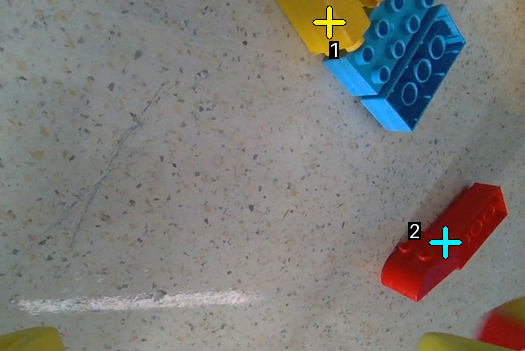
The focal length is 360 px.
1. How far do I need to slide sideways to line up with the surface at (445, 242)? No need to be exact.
Right 149 mm.
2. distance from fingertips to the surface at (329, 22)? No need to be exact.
152 mm.
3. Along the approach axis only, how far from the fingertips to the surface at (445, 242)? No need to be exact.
155 mm.
